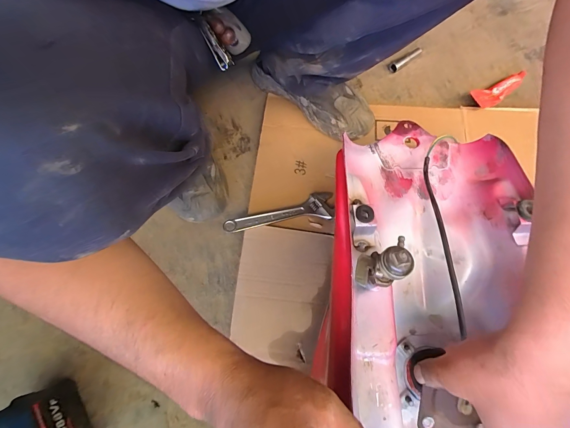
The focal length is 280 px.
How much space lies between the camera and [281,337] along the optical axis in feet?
1.406

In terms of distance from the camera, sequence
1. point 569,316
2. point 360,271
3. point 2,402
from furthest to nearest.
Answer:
point 2,402
point 360,271
point 569,316

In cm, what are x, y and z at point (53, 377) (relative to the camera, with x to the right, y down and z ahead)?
(-34.4, 24.3, 42.3)

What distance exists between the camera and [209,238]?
49.5 cm

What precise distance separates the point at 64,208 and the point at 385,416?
276 millimetres

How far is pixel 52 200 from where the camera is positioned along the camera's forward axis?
0.126m

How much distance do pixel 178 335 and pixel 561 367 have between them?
0.247m

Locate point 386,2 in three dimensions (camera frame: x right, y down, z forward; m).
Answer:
(0.101, -0.209, 0.281)

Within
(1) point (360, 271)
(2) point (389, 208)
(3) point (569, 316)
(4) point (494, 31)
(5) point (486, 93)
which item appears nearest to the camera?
(3) point (569, 316)

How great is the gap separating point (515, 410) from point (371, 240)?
17.2 centimetres

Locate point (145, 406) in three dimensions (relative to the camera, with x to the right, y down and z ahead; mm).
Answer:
(-204, 281, 417)

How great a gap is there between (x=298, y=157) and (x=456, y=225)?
28.3cm

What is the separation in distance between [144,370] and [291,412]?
11.6 cm

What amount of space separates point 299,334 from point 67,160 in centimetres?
39.1

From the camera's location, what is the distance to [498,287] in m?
0.323

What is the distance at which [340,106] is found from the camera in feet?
1.722

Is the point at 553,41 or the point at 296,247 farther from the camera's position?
the point at 296,247

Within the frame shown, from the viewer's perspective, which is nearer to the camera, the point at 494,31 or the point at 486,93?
the point at 486,93

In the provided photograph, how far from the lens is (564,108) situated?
0.511 feet

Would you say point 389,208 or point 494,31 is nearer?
point 389,208

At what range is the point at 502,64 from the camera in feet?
2.037

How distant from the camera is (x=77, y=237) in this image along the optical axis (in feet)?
0.496

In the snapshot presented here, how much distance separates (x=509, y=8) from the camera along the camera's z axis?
0.677 m
